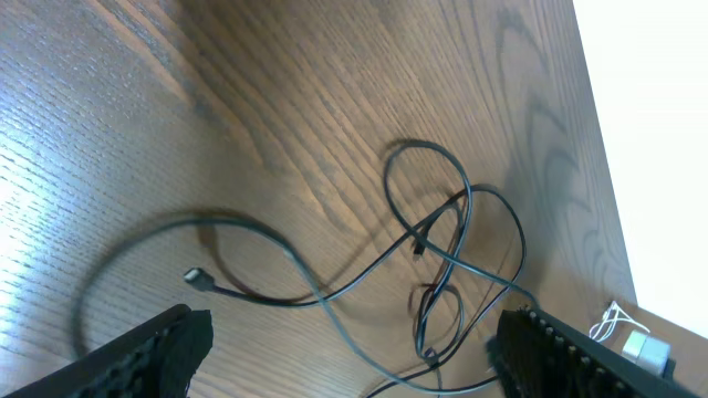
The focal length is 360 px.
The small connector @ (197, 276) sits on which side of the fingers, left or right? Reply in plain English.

For the small connector @ (197, 276), it's left.

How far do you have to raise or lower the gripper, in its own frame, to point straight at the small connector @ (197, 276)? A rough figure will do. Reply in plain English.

Go 4 inches down.

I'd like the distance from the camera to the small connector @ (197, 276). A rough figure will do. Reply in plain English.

About 10 inches from the camera.

